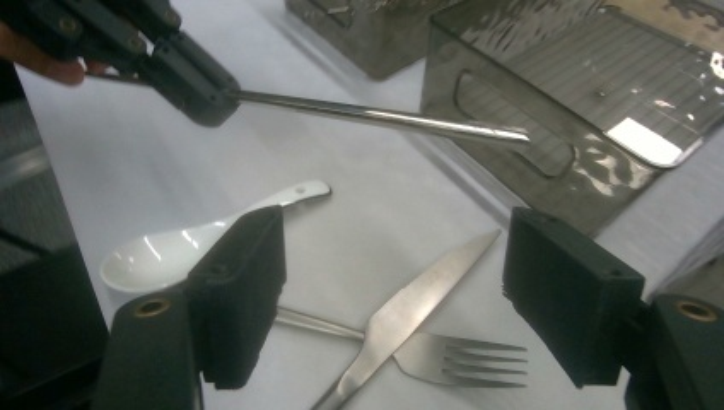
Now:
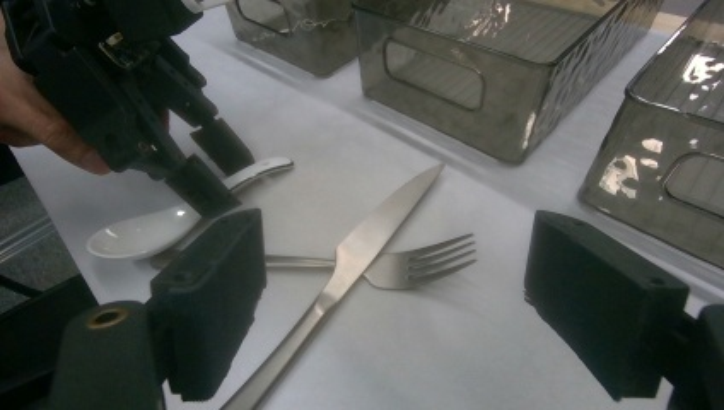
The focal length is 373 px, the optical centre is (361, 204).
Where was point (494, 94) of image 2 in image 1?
[582, 173]
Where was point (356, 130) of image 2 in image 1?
[406, 159]
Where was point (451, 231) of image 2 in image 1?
[497, 317]
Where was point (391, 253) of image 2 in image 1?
[428, 333]
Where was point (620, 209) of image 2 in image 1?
hidden
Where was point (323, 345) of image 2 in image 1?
out of view
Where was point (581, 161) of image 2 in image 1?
[658, 253]
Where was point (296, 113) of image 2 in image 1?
[341, 123]
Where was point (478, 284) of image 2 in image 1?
[519, 393]
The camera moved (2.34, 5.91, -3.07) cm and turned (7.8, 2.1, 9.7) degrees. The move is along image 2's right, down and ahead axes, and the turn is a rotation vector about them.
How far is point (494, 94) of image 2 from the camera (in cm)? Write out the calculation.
Same point in image 1: (582, 173)
Lens distortion: small
With the camera's turn undone = (582, 173) rotated by (-7.8, -2.1, -9.7) degrees = (558, 189)
Parallax in y = 189 - 94 = 95 px
Pixels from centre = 189 - 204 = -15 px
Depth = (focal length * move down - pixels from centre * move ahead) / parallax = (373 * 5.91 - (-15) * (-3.07)) / 95 = (2204.43 - 46.05) / 95 = 2158.38 / 95 = 22.7 cm
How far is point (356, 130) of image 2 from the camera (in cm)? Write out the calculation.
Same point in image 1: (406, 159)
Lens distortion: small
With the camera's turn undone = (406, 159) rotated by (-7.8, -2.1, -9.7) degrees = (388, 204)
Parallax in y = 204 - 130 = 74 px
Pixels from centre = 204 - 204 = 0 px
Depth = (focal length * move down - pixels from centre * move ahead) / parallax = (373 * 5.91 - 0 * (-3.07)) / 74 = (2204.43 - 0) / 74 = 2204.43 / 74 = 29.8 cm
